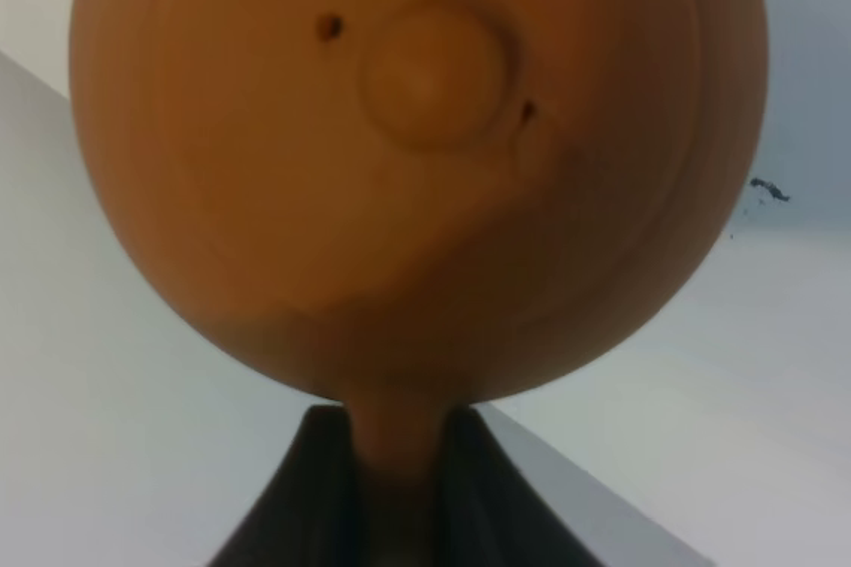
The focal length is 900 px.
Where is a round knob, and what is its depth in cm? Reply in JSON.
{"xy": [435, 85], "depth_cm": 8.9}
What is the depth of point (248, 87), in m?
0.093
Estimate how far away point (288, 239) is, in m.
0.096
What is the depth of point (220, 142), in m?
0.095
